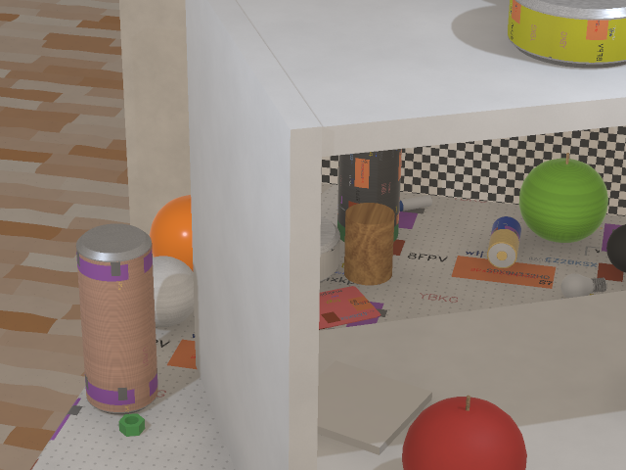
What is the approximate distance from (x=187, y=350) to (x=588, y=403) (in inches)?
12.34

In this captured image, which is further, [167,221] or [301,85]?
[167,221]

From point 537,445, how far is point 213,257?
26.0 cm

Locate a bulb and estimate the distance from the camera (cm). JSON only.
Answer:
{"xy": [581, 285], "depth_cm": 125.4}

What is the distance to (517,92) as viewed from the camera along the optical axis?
0.83m

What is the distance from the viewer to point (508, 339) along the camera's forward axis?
1180 millimetres

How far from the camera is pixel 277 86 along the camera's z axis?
2.729ft

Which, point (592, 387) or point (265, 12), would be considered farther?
point (592, 387)

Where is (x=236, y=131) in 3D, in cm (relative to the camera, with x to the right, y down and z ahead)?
(-4.6, -6.2, 91.7)

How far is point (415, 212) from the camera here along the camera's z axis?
1.41m

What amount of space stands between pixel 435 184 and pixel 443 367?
0.59m

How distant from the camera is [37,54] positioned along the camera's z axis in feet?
13.49

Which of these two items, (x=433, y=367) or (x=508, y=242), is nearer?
(x=433, y=367)

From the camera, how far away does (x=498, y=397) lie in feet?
3.64

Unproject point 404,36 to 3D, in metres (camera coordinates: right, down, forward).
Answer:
(0.054, -0.118, 0.906)

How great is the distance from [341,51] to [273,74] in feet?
0.18

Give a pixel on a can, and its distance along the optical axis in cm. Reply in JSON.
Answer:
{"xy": [117, 317], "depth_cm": 107.0}

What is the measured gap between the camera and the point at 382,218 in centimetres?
127.0

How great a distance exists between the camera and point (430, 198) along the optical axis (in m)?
1.42
